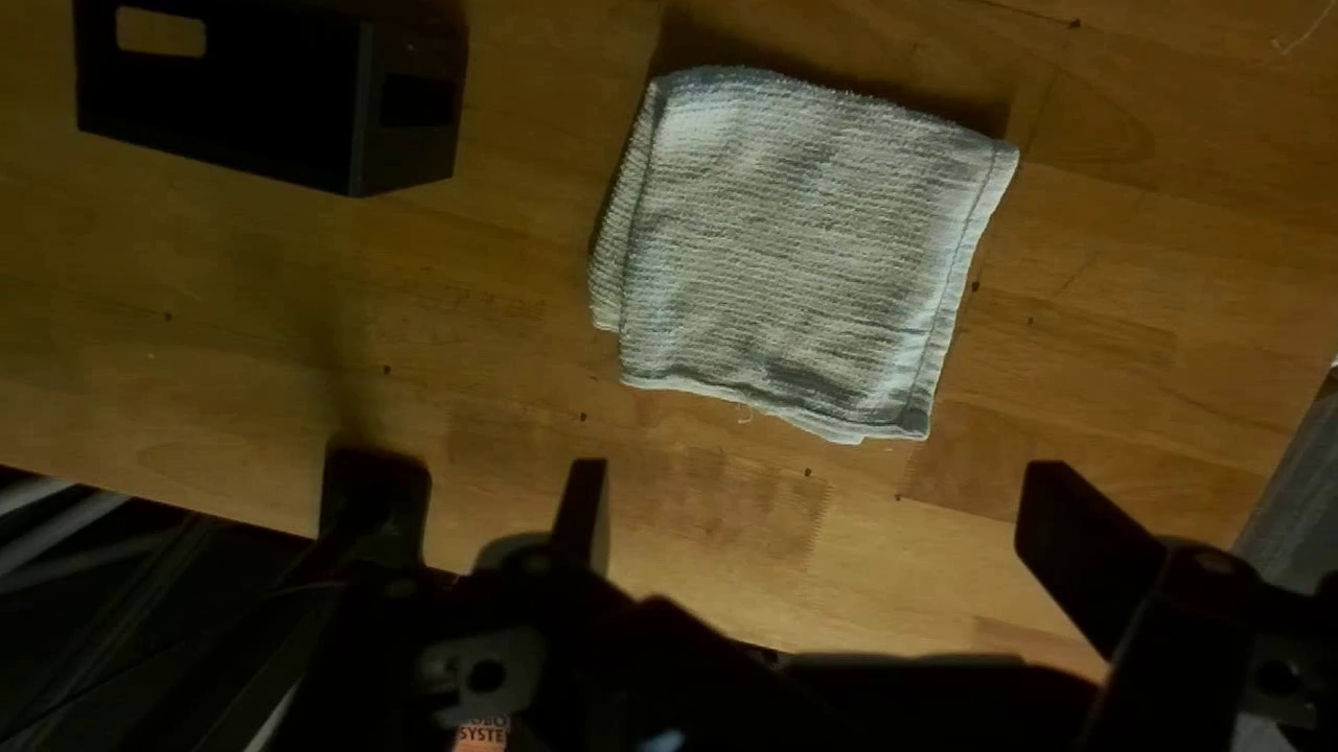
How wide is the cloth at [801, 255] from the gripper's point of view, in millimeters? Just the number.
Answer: 229
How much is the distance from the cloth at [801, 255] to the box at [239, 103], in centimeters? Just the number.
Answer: 32
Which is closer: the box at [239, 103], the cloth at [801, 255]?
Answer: box
